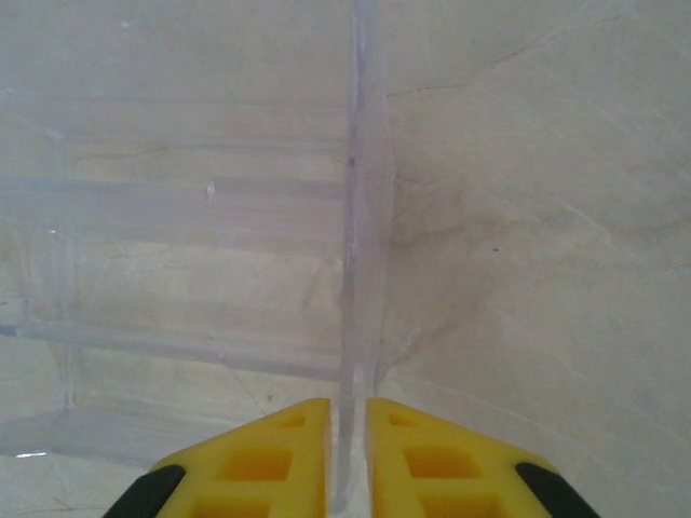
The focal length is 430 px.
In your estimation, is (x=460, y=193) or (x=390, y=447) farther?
(x=460, y=193)

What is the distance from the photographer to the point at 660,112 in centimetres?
10.5

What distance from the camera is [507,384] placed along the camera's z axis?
12.2 cm

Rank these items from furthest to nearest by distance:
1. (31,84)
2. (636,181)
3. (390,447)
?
(31,84)
(636,181)
(390,447)

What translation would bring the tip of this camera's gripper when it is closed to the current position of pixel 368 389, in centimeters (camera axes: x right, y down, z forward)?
(0.7, 0.4, 3.6)

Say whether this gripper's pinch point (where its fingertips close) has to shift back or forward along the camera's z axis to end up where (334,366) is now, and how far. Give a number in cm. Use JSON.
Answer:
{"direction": "forward", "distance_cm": 3.7}

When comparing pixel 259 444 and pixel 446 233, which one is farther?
pixel 446 233

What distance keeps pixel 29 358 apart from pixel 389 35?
160 millimetres

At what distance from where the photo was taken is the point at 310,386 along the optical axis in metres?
0.132

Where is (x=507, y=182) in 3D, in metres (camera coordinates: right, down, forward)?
(0.045, -0.021, 0.114)

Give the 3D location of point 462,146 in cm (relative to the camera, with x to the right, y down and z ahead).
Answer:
(3.3, -3.1, 11.4)

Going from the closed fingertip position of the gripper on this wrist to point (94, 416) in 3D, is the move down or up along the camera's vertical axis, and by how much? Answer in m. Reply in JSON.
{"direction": "down", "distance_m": 0.020}

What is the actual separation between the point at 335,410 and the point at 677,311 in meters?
0.099

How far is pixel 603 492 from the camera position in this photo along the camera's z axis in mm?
122

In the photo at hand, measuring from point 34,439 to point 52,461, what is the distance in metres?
0.010

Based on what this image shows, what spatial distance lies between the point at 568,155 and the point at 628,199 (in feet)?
0.063

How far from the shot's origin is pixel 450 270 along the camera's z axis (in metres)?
0.120

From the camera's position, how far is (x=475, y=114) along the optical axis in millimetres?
113

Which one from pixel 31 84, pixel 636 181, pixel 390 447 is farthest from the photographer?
pixel 31 84

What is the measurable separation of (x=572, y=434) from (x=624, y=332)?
1.29 inches

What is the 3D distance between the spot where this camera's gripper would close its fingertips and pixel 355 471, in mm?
54

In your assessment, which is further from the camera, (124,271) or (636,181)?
(124,271)

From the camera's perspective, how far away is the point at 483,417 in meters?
0.125

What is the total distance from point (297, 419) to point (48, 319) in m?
0.113

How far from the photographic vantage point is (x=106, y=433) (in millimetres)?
148

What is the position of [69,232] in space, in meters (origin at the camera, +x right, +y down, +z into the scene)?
(-0.089, -0.009, 0.138)

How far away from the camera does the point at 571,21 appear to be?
0.106 metres
